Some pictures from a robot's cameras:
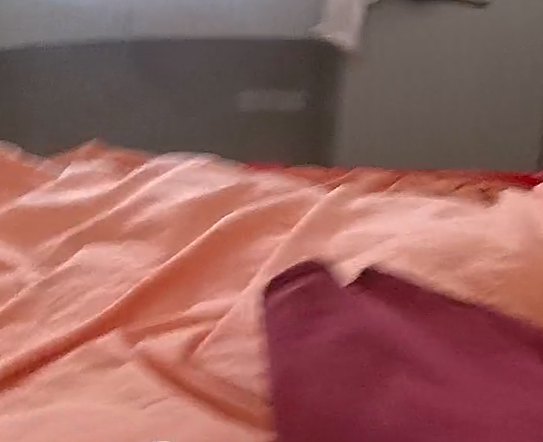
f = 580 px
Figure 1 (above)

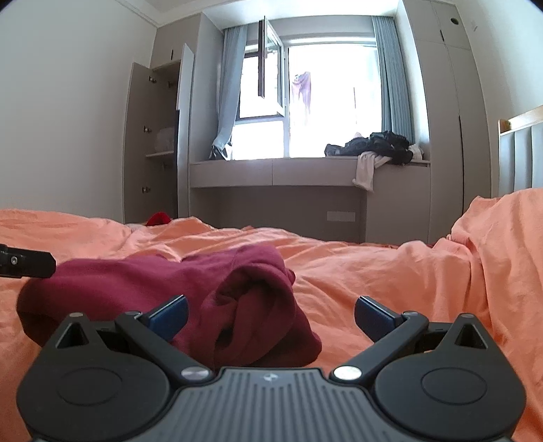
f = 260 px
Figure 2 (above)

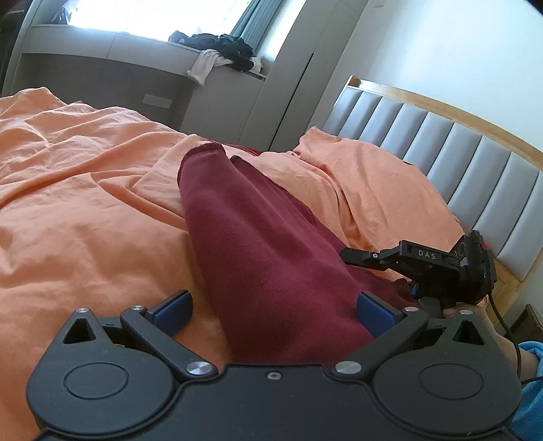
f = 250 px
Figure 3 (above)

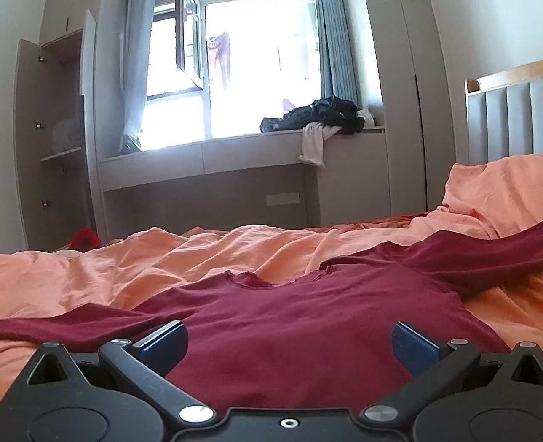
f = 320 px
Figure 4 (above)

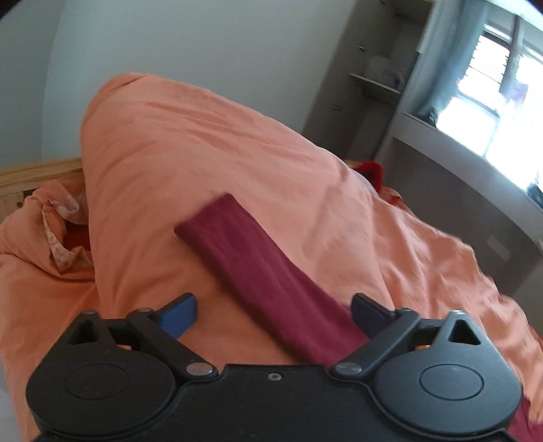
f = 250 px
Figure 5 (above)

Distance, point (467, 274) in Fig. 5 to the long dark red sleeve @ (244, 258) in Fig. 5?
569 millimeters

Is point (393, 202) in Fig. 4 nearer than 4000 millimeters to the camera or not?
Yes

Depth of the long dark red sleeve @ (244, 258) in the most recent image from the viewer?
192 millimeters

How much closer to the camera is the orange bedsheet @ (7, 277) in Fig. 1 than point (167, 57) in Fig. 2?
1533 millimeters

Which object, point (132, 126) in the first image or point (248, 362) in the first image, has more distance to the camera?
Point (132, 126) in the first image

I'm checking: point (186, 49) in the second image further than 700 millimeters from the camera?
Yes

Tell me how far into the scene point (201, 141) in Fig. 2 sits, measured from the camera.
2160 millimeters

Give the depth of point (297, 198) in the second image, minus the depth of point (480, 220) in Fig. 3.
1527 millimeters

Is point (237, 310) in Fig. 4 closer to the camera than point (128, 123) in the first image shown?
Yes

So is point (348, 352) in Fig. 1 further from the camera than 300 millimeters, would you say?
No

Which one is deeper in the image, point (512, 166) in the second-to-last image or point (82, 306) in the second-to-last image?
Point (512, 166) in the second-to-last image

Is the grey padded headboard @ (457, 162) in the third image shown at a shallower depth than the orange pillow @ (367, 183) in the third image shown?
No

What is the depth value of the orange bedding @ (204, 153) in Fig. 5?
301 millimeters

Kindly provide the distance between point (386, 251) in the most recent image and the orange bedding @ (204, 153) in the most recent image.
394 millimeters

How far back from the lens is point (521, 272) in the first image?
442 millimeters

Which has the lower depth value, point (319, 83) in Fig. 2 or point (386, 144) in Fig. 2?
Point (386, 144) in Fig. 2

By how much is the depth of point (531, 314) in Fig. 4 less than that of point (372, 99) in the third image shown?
962 millimeters

